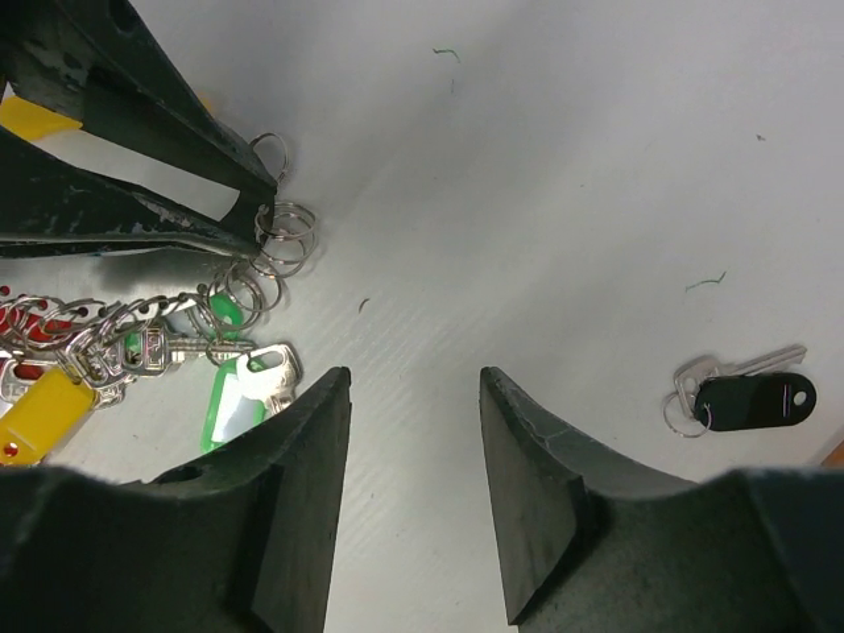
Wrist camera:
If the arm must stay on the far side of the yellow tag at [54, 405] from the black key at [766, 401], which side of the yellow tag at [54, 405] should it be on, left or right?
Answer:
left
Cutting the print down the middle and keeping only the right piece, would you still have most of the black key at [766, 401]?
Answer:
yes
